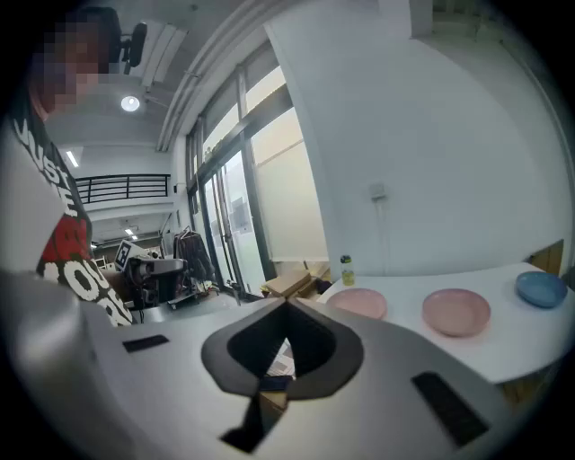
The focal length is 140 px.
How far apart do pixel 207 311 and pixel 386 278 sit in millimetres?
2523

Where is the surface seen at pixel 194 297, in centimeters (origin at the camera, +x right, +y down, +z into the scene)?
(-187.2, 135.9, 221.0)

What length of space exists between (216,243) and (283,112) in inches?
93.87

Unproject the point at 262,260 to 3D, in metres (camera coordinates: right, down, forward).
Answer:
(-0.330, 0.387, 1.672)

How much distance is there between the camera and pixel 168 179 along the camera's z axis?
137.75 inches

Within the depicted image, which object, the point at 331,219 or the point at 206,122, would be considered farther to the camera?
the point at 206,122

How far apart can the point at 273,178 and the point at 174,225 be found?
379.6 cm

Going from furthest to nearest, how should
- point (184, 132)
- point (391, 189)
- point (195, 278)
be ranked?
1. point (184, 132)
2. point (195, 278)
3. point (391, 189)

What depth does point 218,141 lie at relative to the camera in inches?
73.54

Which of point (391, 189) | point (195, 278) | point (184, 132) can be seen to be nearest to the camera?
point (391, 189)

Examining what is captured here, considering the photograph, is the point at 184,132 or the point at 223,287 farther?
the point at 184,132

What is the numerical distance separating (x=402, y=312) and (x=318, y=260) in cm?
88.6

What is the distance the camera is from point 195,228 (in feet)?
10.062

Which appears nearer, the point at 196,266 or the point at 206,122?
the point at 196,266

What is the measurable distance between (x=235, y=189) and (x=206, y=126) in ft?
7.756

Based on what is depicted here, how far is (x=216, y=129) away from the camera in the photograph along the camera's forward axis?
2188 mm

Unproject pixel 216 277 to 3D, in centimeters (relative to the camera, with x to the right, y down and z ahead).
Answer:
(-150.2, 99.8, 256.1)

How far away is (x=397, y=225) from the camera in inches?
25.15

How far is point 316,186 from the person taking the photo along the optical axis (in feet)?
2.824

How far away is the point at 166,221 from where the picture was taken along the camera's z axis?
3.621 m

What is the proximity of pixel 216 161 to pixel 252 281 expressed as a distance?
6.808ft

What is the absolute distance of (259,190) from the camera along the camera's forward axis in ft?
5.408

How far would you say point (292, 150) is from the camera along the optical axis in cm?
129.4
